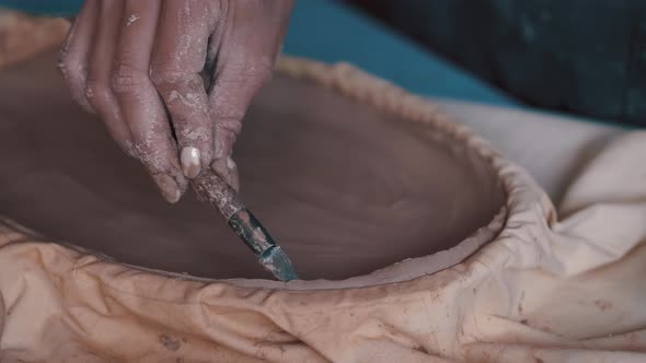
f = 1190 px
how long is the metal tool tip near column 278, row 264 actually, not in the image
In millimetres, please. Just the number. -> 25
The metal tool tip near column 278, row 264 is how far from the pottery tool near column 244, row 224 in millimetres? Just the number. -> 32
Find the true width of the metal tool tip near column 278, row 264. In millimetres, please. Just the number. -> 14
